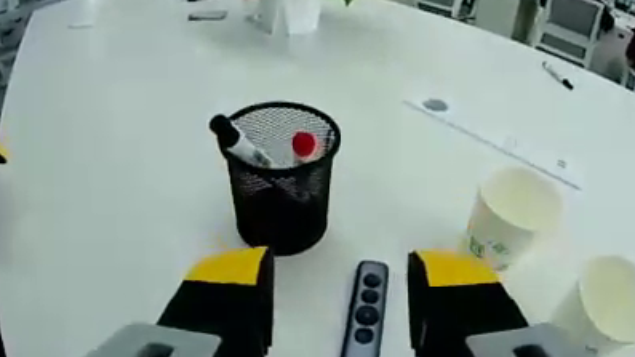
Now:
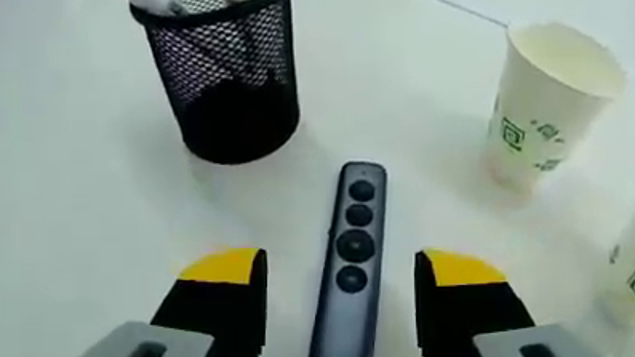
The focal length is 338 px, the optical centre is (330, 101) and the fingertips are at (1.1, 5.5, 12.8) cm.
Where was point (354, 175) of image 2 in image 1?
[366, 270]
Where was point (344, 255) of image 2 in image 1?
[360, 321]
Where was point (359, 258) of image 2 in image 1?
[369, 323]
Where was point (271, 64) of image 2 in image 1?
[315, 194]
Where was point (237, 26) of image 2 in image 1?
[298, 175]
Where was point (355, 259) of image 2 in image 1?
[366, 323]
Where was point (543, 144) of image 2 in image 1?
[496, 255]
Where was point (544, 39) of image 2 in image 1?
[502, 187]
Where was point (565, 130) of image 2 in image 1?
[511, 247]
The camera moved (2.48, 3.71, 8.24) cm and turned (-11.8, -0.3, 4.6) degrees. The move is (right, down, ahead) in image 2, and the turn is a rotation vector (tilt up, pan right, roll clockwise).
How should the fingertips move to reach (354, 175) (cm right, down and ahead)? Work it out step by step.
Same point in image 1: (366, 270)
Lens distortion: too large to triangulate
Depth ~ 17.0 cm
Right of the camera = (x - centre x) * depth / focal length = (354 - 330) * 17.0 / 338 = 1.2 cm
Down from the camera = (y - centre y) * depth / focal length = (175 - 101) * 17.0 / 338 = 3.7 cm
Offset = (right, down, depth) - fingertips = (1.2, 3.7, 17.0) - (1.1, 5.5, 12.8) = (0.1, -1.8, 4.2) cm
Is that point where the fingertips would close? no
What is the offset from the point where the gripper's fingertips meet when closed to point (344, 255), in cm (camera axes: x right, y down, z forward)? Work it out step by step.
Same point in image 1: (360, 321)
Lens distortion: too large to triangulate
Depth ~ 13.6 cm
Right of the camera ~ 0.6 cm
Down from the camera ~ 6.7 cm
Offset = (right, down, depth) - fingertips = (0.6, 6.7, 13.6) - (1.1, 5.5, 12.8) = (-0.5, 1.2, 0.8) cm
Is that point where the fingertips would close? maybe
